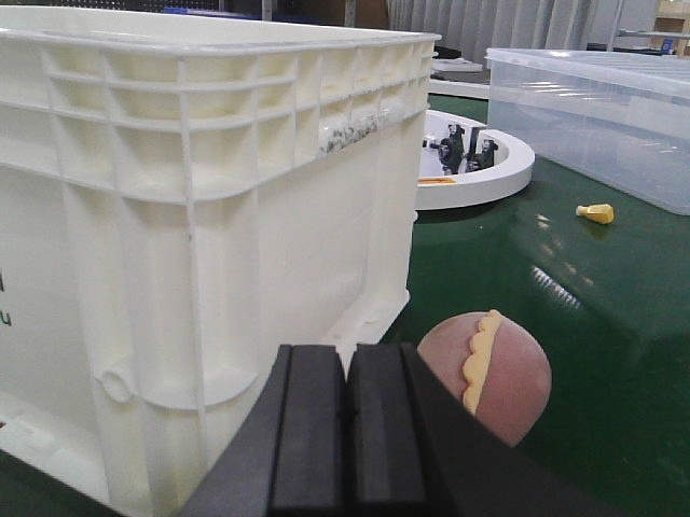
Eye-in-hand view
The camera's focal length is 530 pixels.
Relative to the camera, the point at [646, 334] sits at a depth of 458 millimeters.
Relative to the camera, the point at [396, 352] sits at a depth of 107 millimeters.
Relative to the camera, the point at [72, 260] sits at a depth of 211 millimeters.
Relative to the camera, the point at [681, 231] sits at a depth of 687 millimeters.
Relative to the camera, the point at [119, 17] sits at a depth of 510 millimeters.
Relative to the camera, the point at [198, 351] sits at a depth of 210 millimeters.
